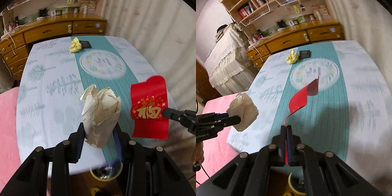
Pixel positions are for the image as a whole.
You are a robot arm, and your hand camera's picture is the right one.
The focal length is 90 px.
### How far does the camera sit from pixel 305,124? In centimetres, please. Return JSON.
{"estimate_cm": 24.6}

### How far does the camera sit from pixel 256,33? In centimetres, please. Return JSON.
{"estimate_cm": 109.8}

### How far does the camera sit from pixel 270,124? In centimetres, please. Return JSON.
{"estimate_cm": 28.6}

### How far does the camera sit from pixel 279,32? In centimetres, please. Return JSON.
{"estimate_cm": 94.0}

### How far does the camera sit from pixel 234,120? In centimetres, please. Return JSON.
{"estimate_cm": 15.3}

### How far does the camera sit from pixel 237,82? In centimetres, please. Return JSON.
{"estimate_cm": 141.0}

